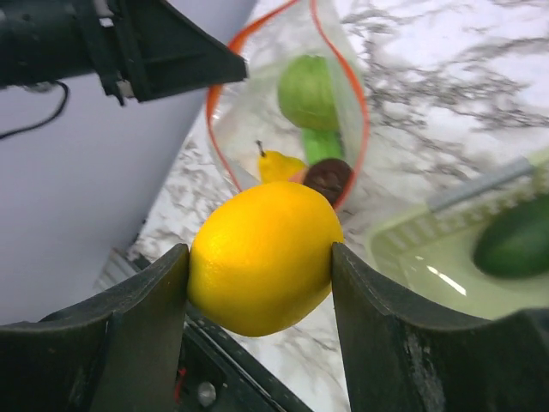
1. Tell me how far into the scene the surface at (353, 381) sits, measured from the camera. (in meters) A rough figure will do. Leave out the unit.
0.11
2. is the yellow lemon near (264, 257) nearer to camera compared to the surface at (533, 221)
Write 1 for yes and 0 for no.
1
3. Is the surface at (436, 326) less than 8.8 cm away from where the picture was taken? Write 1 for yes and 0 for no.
1
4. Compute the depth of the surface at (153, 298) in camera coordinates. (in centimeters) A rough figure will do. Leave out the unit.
10
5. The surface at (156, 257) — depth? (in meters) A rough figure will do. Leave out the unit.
0.61
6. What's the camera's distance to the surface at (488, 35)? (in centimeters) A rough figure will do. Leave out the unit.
39
